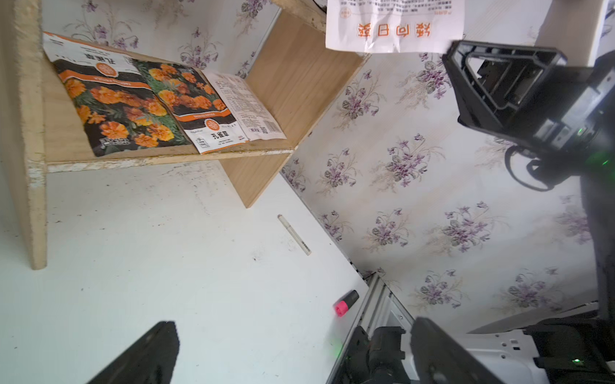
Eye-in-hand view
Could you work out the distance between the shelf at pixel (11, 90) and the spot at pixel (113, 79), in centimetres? 14.8
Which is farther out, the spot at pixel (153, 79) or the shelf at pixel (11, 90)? spot at pixel (153, 79)
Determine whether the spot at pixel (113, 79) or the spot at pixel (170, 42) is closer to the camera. spot at pixel (113, 79)
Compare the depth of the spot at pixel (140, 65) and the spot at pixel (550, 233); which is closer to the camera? spot at pixel (140, 65)
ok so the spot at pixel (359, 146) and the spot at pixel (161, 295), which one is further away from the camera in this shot spot at pixel (359, 146)
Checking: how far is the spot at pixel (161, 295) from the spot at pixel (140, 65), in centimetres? 34.3
